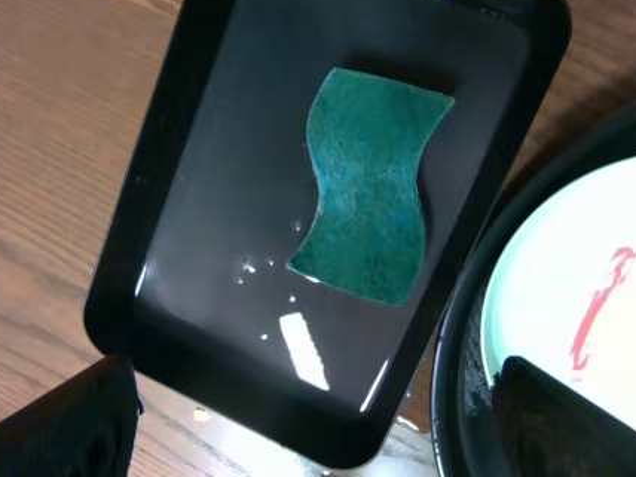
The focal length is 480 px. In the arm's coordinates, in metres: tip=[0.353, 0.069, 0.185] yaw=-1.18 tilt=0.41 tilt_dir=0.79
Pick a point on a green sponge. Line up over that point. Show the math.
Green sponge: at (373, 186)
Going straight down, the gripper lands at: (365, 251)
Error right in the image ≈ 0.003 m
Error up in the image ≈ 0.034 m
Image right, in the arm's axes = (cos(yaw), sin(yaw)) = (cos(-1.18), sin(-1.18)) = (0.381, -0.925)
Image up, in the arm's axes = (-sin(yaw), cos(yaw)) = (0.925, 0.381)
Move = error right × image right + error up × image up = 0.003 × (0.381, -0.925) + 0.034 × (0.925, 0.381) = (0.033, 0.010) m
Target = tip + move = (0.353, 0.069) + (0.033, 0.010) = (0.386, 0.079) m
Distance to move = √(0.033² + 0.010²) = 0.034 m
Lined up to begin with (within 0.02 m)? 0.034 ≥ 0.02, so no
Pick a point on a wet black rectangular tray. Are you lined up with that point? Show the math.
Wet black rectangular tray: at (208, 210)
Going straight down, the gripper lands at: (365, 251)
Error right in the image ≈ -0.100 m
Error up in the image ≈ 0.017 m
Image right, in the arm's axes = (cos(yaw), sin(yaw)) = (cos(-1.18), sin(-1.18)) = (0.381, -0.925)
Image up, in the arm's axes = (-sin(yaw), cos(yaw)) = (0.925, 0.381)
Move = error right × image right + error up × image up = -0.100 × (0.381, -0.925) + 0.017 × (0.925, 0.381) = (-0.022, 0.099) m
Target = tip + move = (0.353, 0.069) + (-0.022, 0.099) = (0.331, 0.168) m
Distance to move = √((-0.022)² + 0.099²) = 0.101 m
Lined up (within 0.02 m)? 0.101 ≥ 0.02, so no
